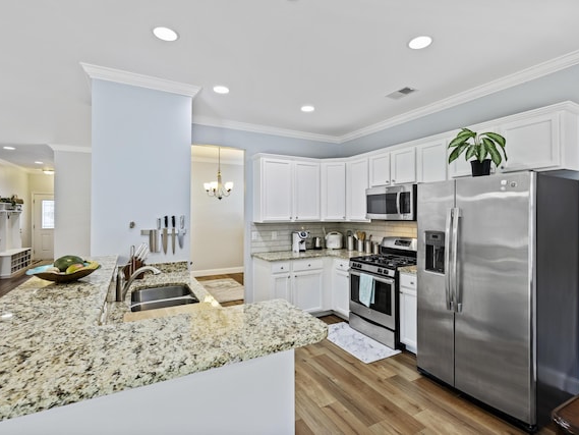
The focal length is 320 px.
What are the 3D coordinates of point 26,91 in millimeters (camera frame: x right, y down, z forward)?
(-2728, -1311, 3358)

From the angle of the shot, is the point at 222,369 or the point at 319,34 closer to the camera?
the point at 222,369

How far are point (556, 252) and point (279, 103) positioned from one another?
2896 millimetres

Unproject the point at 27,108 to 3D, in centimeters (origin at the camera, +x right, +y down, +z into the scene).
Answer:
(-317, -132, 392)

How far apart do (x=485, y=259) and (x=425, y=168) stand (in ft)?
4.62

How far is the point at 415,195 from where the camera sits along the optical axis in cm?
347

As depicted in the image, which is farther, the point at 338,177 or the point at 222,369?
the point at 338,177

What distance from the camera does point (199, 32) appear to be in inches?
88.8

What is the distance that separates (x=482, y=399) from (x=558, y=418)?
1.63 metres

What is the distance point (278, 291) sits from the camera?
13.3 feet

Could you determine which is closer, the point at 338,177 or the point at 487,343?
the point at 487,343

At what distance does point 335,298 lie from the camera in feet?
14.2

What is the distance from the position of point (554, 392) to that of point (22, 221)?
38.2 feet

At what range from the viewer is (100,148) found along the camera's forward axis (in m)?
2.84

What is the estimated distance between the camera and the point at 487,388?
2.31 meters

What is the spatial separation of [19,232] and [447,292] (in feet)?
33.9

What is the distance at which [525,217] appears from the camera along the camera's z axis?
83.1 inches

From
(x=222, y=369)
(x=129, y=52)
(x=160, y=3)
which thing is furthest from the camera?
(x=129, y=52)

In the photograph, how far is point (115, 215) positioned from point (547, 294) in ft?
11.5

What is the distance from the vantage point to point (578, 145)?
2482 millimetres

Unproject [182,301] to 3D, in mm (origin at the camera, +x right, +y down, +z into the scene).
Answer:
(-801, 629, 2406)

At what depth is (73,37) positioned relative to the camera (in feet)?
7.61

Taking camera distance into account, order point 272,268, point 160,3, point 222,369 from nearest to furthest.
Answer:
point 222,369 → point 160,3 → point 272,268
